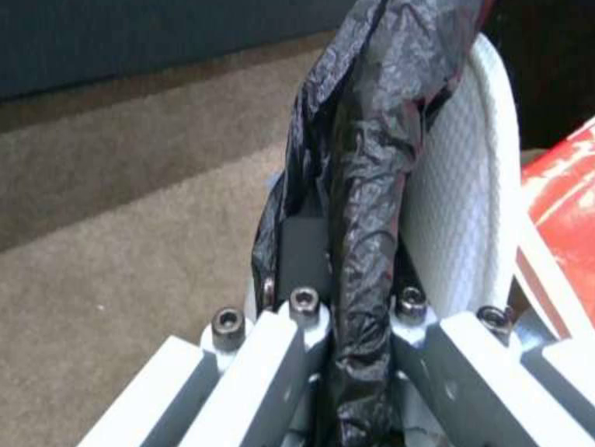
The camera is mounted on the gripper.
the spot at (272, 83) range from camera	68 centimetres.
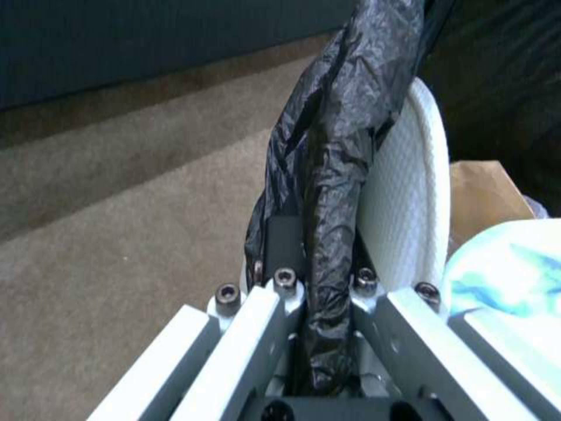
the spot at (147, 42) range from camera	33 centimetres.
